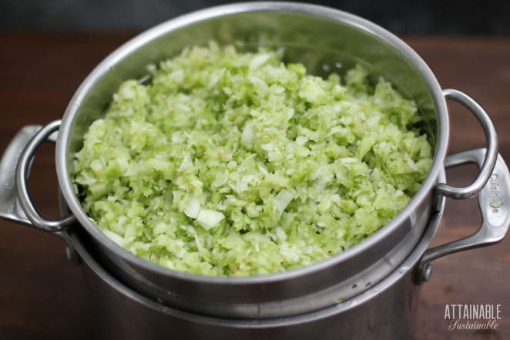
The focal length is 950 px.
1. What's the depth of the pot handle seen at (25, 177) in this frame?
The pot handle seen at (25, 177) sits about 23.4 in away.
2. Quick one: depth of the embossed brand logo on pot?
It's about 24.0 in away.
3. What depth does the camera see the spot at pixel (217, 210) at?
The camera is 23.1 in from the spot at pixel (217, 210).
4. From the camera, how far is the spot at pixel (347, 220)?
Estimated at 23.0 in.
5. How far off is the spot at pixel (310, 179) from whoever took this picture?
I'd say 23.4 in.
